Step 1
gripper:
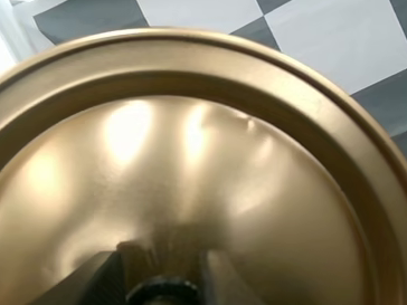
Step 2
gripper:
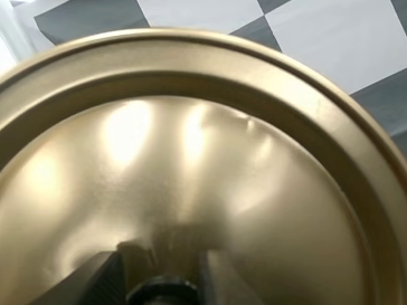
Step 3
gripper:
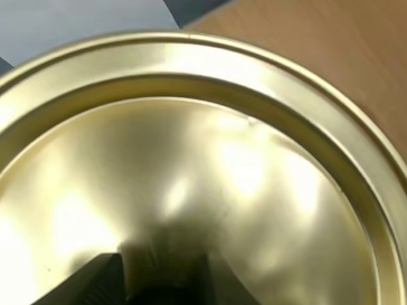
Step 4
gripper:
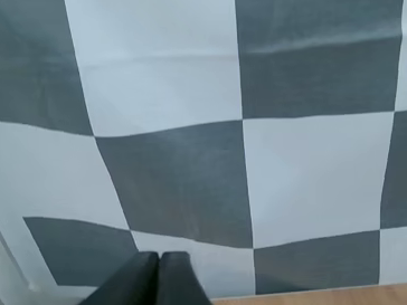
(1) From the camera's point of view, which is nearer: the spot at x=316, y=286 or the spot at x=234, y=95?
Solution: the spot at x=234, y=95
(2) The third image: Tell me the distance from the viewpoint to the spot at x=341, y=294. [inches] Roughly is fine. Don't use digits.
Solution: six inches
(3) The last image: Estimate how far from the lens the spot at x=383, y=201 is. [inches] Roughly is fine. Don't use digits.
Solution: twenty inches
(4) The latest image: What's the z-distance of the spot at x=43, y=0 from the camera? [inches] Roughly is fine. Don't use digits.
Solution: sixteen inches
